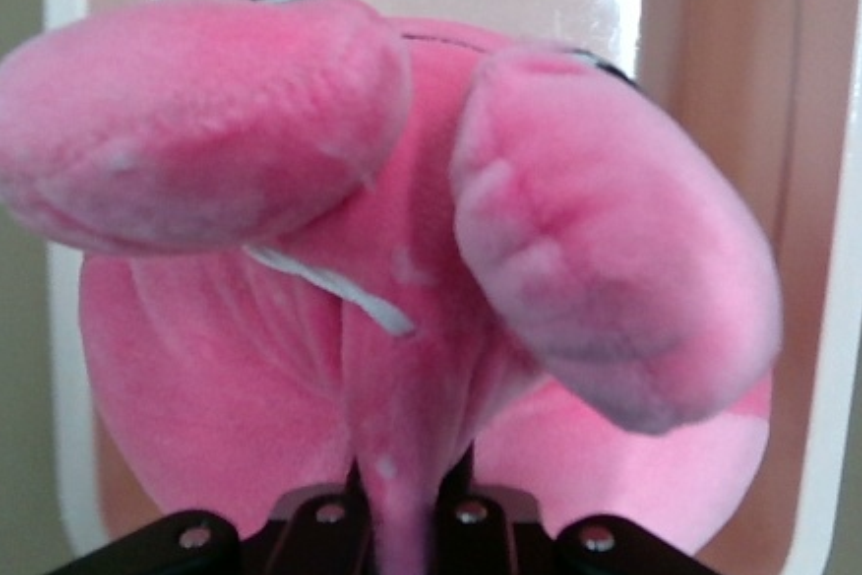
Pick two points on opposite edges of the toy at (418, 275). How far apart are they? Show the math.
Actual size ≈ 13.2 cm
Endpoints: (88, 357), (736, 197)
Size in pixels = √((736 − 88)² + (357 − 197)²) = 667 px
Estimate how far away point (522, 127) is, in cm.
13.1
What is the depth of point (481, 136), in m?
0.131
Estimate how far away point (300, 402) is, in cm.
14.8
